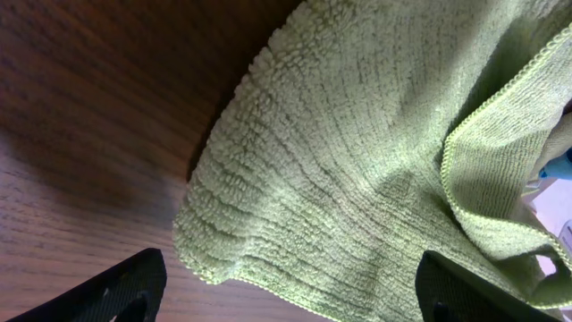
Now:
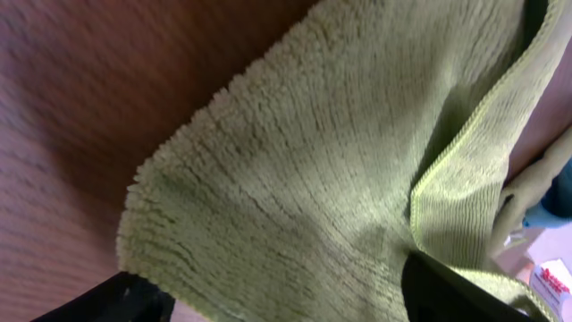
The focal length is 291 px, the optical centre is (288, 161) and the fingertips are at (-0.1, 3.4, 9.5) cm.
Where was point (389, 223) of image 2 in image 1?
[418, 168]
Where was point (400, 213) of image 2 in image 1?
[432, 158]
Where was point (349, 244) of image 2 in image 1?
[373, 189]
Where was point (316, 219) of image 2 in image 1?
[349, 171]
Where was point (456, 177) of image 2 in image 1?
[499, 124]
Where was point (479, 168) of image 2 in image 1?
[528, 115]
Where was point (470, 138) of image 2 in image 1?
[526, 83]
